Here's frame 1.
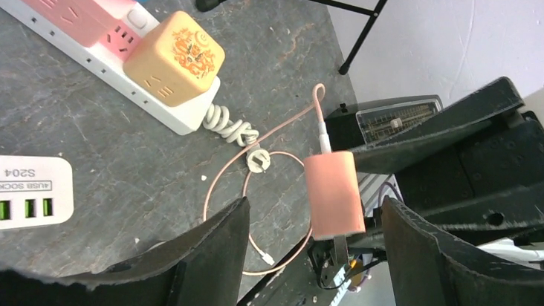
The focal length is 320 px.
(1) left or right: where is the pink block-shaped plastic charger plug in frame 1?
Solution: left
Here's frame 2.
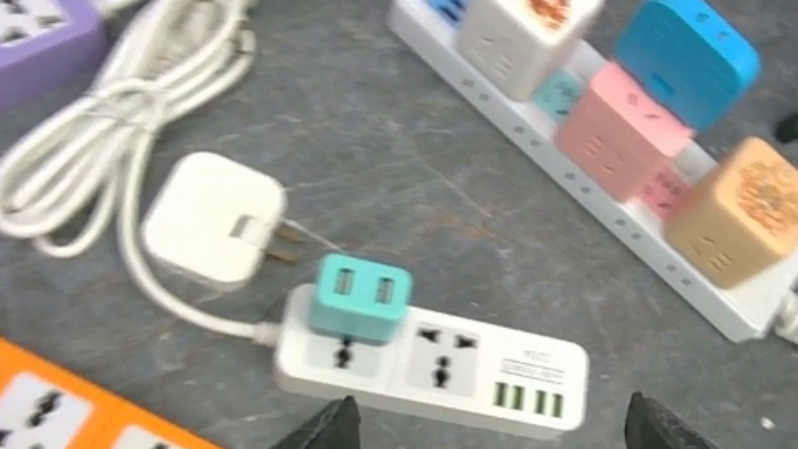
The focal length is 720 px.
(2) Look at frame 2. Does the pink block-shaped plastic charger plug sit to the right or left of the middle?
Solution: right
